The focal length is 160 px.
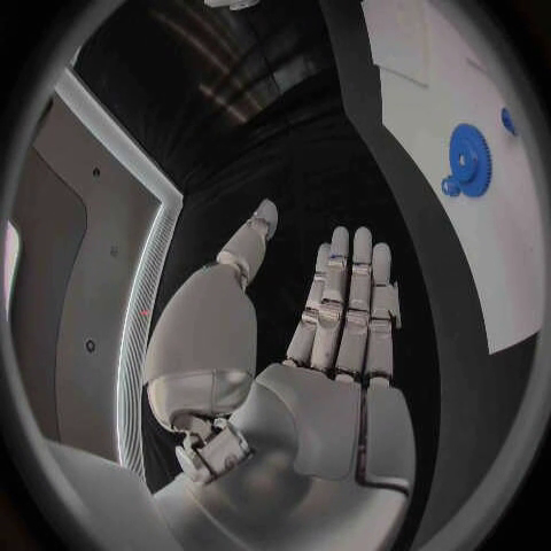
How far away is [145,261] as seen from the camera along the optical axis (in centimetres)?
135.4
